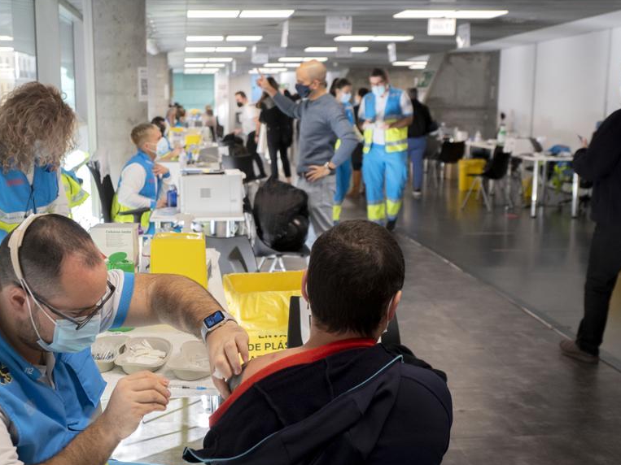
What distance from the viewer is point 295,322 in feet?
7.71

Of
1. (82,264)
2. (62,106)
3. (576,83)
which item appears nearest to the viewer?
(82,264)

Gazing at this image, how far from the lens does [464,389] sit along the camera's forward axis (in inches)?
164

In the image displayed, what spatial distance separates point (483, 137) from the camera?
19.7 meters

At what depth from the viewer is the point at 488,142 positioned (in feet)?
45.4

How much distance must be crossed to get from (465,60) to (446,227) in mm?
11035

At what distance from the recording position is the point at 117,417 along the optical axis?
4.61ft

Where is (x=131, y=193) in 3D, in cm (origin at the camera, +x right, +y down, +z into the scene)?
(-134, -29, 574)

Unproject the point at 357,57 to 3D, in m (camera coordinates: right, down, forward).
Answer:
(1.30, -4.82, 21.12)

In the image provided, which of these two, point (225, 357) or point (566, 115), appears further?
point (566, 115)

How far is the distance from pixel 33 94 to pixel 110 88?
18.2ft

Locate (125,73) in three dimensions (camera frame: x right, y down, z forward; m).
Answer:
(-2.09, -1.80, 8.69)

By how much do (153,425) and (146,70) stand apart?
6.14 m

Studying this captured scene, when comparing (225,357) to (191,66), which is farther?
(191,66)

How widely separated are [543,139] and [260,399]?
1296 cm

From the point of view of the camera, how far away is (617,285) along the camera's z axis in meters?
6.44

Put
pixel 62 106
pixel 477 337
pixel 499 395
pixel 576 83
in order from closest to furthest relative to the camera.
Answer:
pixel 62 106 → pixel 499 395 → pixel 477 337 → pixel 576 83

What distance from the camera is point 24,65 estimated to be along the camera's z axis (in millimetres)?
8528

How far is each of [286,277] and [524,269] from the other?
4753mm

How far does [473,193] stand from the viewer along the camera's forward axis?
1299 centimetres

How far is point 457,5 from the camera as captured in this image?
10.2 meters

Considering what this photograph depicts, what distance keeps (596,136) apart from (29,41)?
6.81 meters

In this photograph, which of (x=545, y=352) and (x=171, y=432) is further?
(x=545, y=352)
